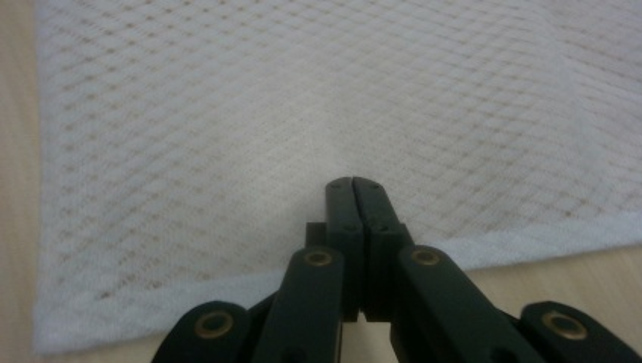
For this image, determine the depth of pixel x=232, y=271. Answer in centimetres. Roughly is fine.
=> Approx. 11 cm.
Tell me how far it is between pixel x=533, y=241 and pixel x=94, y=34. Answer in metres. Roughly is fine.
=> Approx. 0.21 m.
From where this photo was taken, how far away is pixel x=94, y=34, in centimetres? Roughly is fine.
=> Approx. 14 cm.
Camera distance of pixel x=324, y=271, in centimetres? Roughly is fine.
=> Approx. 7 cm.
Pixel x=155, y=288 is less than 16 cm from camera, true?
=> Yep.
